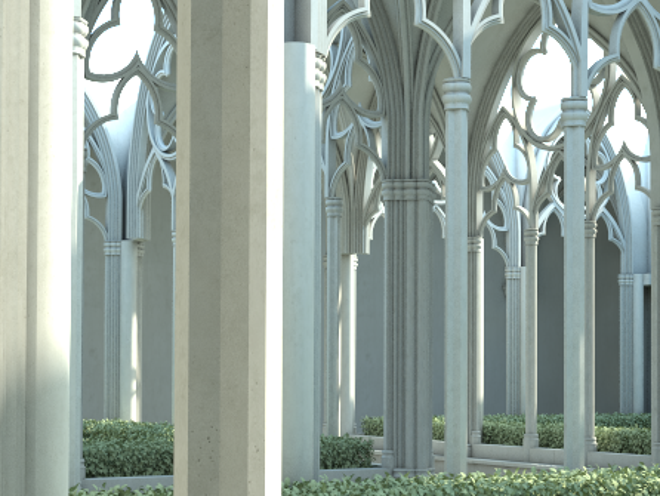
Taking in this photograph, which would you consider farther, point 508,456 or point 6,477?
point 508,456

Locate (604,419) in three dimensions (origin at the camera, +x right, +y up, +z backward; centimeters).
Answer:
(580, -364, -2778)

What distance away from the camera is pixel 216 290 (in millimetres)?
2263

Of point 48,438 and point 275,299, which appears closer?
point 275,299

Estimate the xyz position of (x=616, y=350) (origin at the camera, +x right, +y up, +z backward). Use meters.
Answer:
(7.68, -2.76, -35.42)

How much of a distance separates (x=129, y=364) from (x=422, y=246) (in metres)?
8.54

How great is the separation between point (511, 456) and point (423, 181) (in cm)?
684

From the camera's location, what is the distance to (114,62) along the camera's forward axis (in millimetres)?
25271

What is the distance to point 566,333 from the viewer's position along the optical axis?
36.8 ft

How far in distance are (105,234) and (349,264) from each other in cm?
498

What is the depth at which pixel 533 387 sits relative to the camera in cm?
2087

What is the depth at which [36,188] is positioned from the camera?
3747mm

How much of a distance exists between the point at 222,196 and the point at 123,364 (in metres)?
20.9

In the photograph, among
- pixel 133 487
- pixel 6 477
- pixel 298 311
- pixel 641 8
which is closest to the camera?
pixel 6 477

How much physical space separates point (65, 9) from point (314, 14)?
6043 mm

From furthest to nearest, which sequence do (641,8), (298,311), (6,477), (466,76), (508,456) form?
1. (508,456)
2. (641,8)
3. (466,76)
4. (298,311)
5. (6,477)

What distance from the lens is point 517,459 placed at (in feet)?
68.8

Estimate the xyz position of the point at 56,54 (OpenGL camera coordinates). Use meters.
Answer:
(-0.79, 0.56, -3.83)

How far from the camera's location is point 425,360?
15.8 meters

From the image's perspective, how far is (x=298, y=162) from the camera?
9.49 m

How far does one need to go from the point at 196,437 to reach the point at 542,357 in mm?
32345

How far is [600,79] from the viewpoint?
20.2 meters
